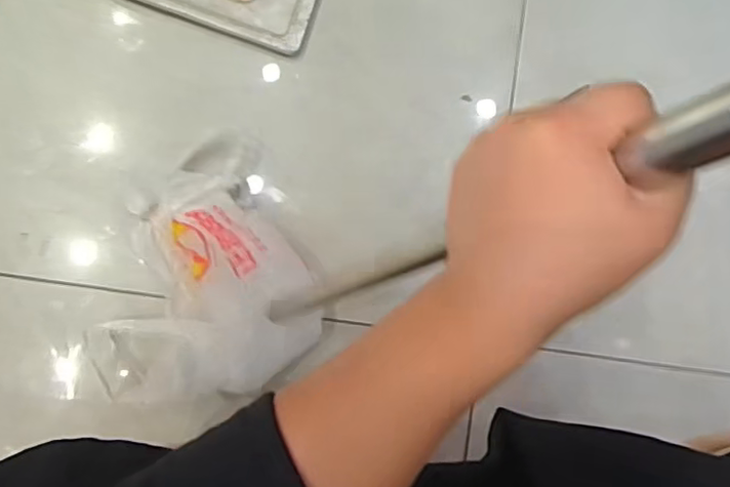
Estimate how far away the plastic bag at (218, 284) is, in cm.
64.6
